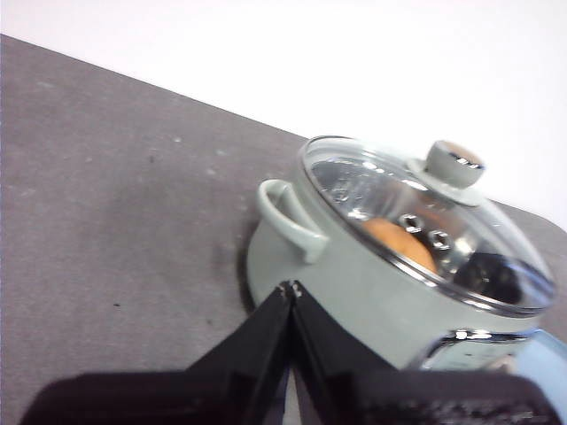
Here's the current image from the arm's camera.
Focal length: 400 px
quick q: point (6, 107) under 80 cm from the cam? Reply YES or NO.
YES
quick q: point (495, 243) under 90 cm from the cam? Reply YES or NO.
YES
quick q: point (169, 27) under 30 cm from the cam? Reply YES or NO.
NO
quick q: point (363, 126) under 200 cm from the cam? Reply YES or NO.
YES
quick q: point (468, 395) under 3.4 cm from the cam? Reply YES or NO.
NO
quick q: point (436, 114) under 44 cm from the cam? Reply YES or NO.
NO
